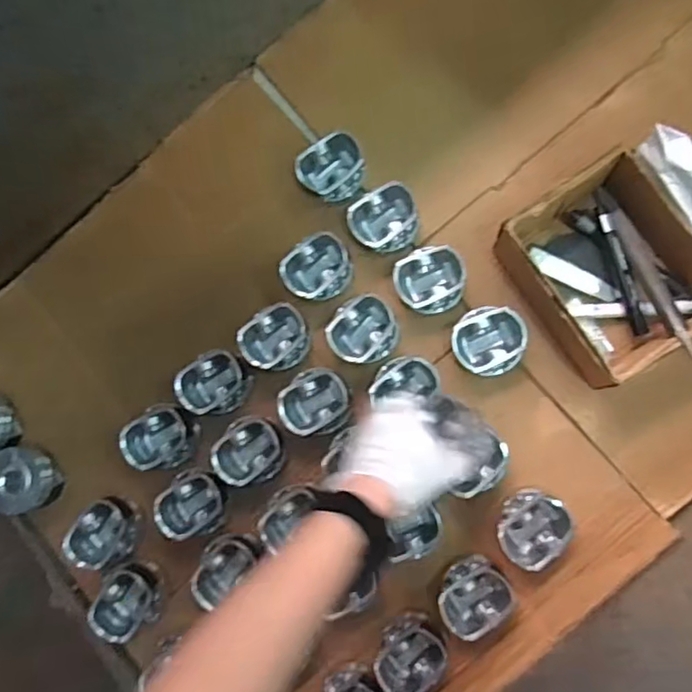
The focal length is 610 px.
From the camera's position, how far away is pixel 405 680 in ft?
2.158

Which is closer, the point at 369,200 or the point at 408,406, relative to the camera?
the point at 408,406

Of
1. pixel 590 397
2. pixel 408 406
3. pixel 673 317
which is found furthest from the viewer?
pixel 590 397

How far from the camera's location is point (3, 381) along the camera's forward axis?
0.758 metres

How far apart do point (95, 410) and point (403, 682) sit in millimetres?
472

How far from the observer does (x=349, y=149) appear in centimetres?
70.4

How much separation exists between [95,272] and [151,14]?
1.002 feet

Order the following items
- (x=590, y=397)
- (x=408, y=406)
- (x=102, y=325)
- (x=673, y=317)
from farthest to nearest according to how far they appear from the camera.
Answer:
(x=102, y=325), (x=590, y=397), (x=673, y=317), (x=408, y=406)

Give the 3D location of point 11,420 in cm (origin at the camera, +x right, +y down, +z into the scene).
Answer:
(-39.3, 8.8, 72.0)

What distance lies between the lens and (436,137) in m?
0.734

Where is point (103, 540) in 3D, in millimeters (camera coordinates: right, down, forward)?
(-282, 226, 710)

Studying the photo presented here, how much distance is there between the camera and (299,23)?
73.9 centimetres

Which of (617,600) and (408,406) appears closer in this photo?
(408,406)

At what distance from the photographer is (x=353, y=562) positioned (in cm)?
40.3

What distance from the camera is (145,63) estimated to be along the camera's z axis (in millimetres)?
630

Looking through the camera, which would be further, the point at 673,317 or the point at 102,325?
the point at 102,325

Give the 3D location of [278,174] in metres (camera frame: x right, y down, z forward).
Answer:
(-0.081, -0.206, 0.736)

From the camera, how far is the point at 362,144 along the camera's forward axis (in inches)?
29.77

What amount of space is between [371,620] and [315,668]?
8.2 cm

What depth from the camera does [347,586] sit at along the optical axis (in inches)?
15.60

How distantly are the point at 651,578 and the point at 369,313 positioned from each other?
0.388 m

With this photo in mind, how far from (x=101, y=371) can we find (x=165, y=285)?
131 mm

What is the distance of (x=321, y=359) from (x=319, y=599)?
37.1cm
